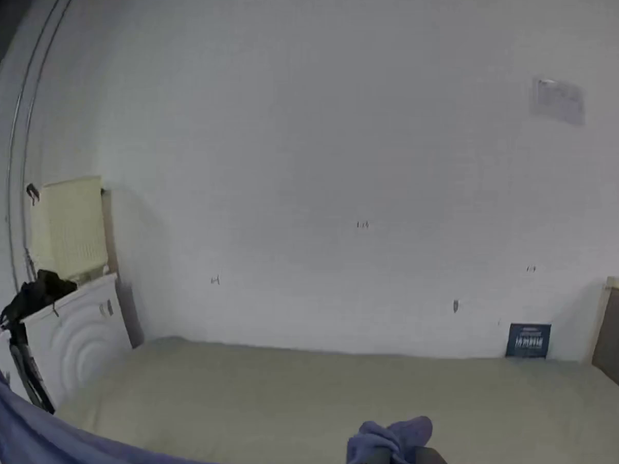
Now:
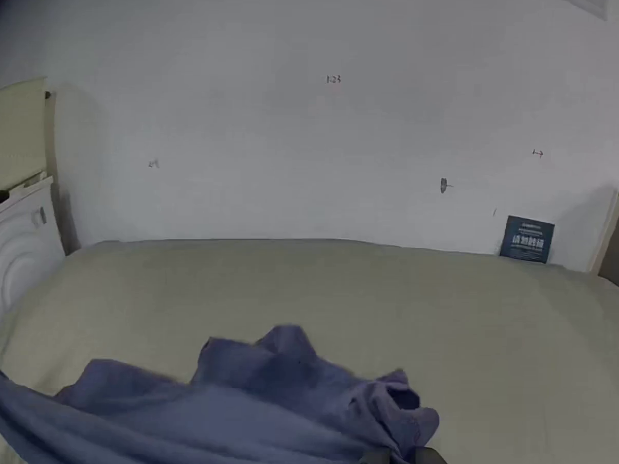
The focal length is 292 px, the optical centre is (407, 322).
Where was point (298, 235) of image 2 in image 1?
[341, 349]
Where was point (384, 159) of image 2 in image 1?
[406, 289]
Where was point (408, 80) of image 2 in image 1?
[420, 222]
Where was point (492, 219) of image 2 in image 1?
[497, 328]
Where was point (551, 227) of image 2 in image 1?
[548, 327]
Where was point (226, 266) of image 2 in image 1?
[290, 381]
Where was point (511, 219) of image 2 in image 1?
[513, 326]
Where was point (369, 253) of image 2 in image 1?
[400, 367]
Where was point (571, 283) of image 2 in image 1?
[562, 377]
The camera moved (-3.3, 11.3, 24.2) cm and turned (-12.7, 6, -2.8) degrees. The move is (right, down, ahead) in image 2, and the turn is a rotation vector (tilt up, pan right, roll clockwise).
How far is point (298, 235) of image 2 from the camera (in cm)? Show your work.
Same point in image 1: (341, 349)
Lens distortion: too large to triangulate
Depth by eye ≈ 84.7 cm
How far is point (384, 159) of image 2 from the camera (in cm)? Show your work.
Same point in image 1: (406, 289)
Lens distortion: too large to triangulate
Depth by eye ≈ 73.8 cm
